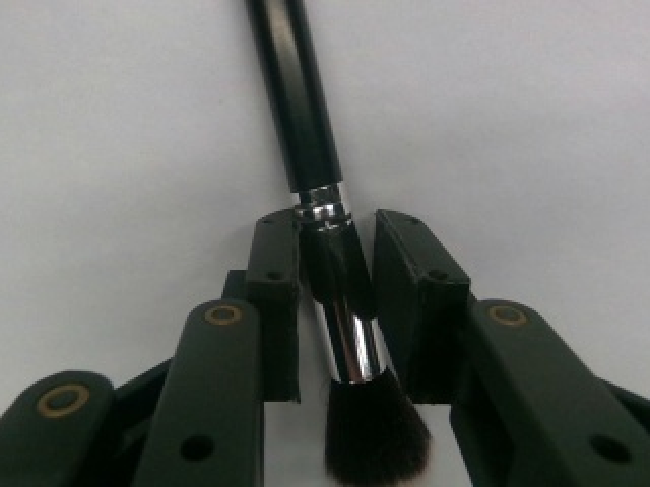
The spot at pixel [114, 201] has a depth from the camera of 4.1 inches.
The spot at pixel [533, 72] appears at a camera distance of 4.0 inches.
The estimated distance from the spot at pixel [258, 224] to the spot at pixel [114, 201] is 1.5 inches.
From where the picture was taken, the spot at pixel [165, 96] is about 3.9 inches away.
Measured from the camera, the spot at pixel [258, 224] is 3.6 inches away.
The spot at pixel [557, 122] appears at a camera distance of 4.2 inches.
